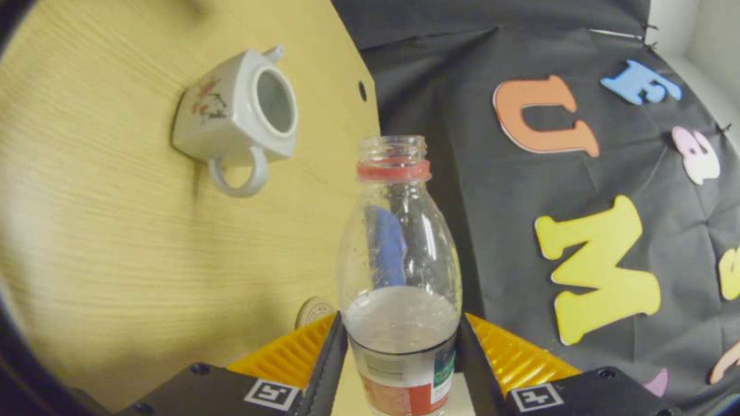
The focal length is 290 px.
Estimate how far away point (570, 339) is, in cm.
51.5
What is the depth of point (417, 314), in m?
0.115
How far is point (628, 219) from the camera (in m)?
0.634
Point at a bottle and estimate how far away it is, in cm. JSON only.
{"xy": [398, 254], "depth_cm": 11.6}
